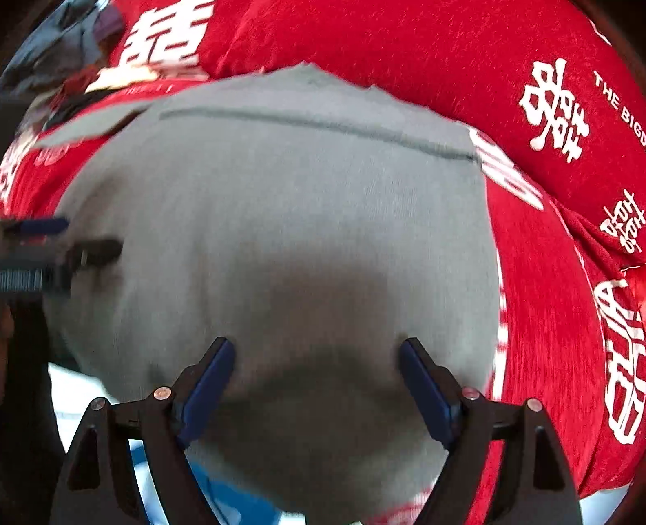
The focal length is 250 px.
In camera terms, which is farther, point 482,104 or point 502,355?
point 482,104

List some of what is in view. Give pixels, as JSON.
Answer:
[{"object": "red cushion", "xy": [425, 55]}]

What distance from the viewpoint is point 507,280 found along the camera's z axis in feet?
0.563

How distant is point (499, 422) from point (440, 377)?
3.2 cm

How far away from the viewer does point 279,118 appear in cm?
20.5

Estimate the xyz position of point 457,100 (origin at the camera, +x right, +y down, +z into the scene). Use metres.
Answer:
(0.223, -0.270, 0.310)

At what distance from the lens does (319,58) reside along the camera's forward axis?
1.100ft

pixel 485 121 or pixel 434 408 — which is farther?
pixel 485 121

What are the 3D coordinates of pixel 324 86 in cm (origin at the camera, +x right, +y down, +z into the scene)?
(0.4, -31.6, 37.1)

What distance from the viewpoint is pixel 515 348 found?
0.142m

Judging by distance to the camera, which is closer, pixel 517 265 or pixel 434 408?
pixel 434 408

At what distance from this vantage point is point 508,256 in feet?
0.615

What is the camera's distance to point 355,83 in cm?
35.8

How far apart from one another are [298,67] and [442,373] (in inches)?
19.30

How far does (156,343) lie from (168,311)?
0.019 meters

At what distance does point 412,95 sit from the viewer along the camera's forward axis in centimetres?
33.8

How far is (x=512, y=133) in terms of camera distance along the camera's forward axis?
300 millimetres

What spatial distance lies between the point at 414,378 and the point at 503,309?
4.65 inches
